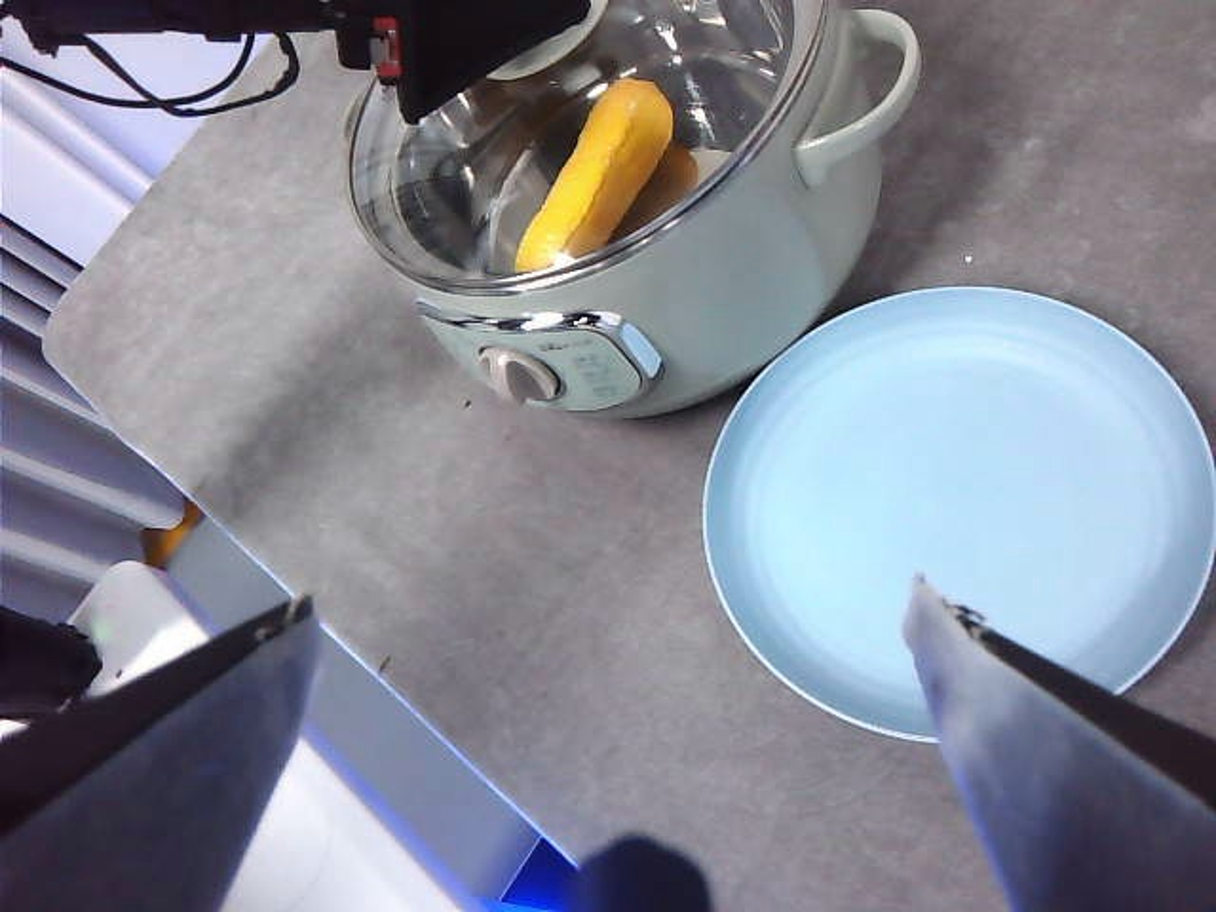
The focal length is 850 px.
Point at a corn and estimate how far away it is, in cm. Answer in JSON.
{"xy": [599, 162], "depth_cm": 43.4}
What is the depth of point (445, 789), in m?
0.057
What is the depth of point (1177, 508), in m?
0.332
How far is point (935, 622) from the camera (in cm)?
10.5
